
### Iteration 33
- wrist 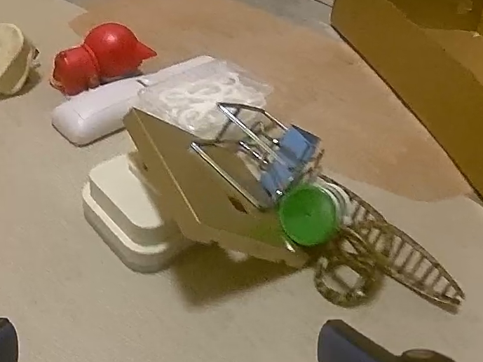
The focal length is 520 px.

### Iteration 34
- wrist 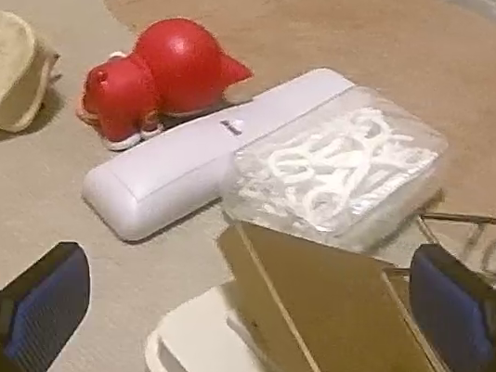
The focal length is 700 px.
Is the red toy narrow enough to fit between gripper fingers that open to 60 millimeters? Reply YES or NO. YES
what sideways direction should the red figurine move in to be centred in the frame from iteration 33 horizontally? right
